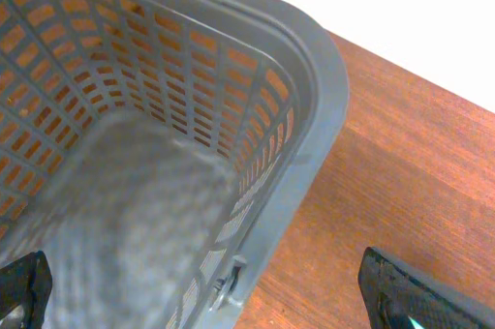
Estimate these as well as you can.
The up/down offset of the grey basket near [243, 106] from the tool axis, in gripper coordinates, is 0.8 in down.
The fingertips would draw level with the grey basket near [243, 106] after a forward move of 9.0 in.
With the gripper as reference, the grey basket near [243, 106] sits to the right.
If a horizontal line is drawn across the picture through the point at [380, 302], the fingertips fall above it.
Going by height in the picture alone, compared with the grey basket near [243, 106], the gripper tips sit lower.
